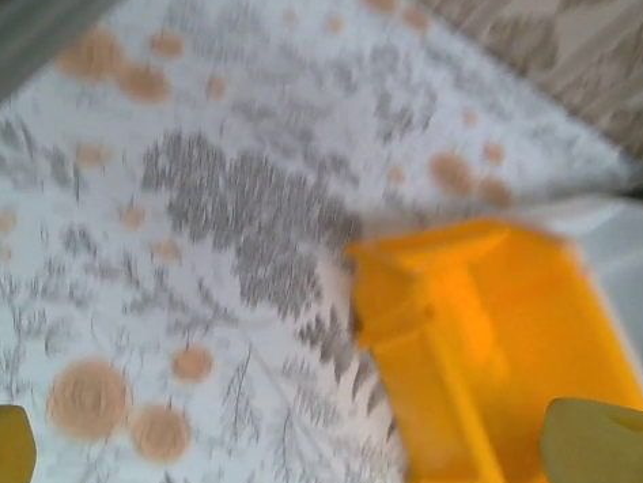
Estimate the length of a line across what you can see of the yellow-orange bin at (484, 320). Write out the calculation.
Actual span ≈ 13.5 cm
Edges: (398, 421), (624, 344)
Span in pixels = √((624 - 398)² + (421 - 344)²) = 239 px
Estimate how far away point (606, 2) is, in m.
0.42
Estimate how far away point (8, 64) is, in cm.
34.3
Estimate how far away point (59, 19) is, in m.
0.37
